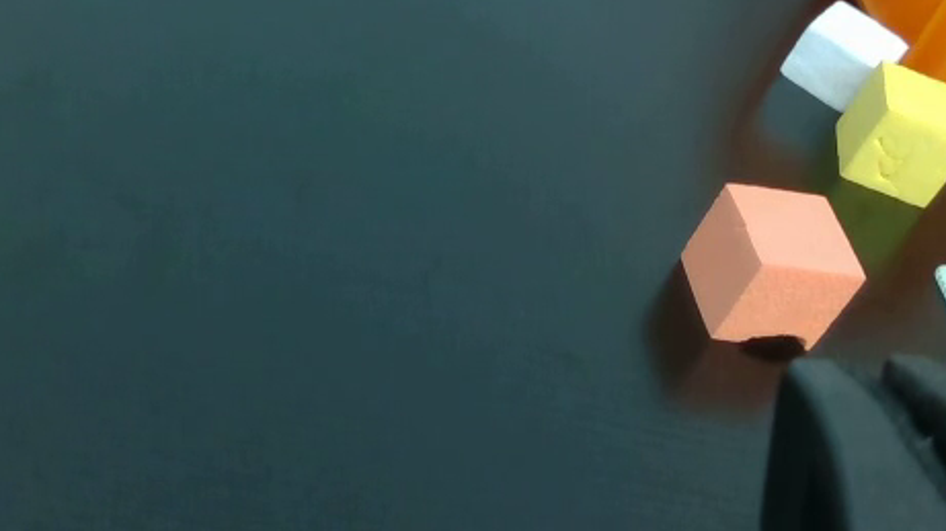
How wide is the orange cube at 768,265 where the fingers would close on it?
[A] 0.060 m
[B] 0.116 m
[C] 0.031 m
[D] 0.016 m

A

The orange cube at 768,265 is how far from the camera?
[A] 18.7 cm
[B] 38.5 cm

B

